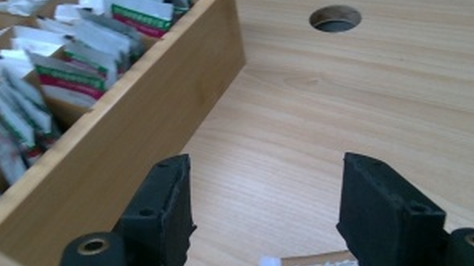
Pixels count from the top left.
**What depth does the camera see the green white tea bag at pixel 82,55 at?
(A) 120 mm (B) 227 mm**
(B) 227 mm

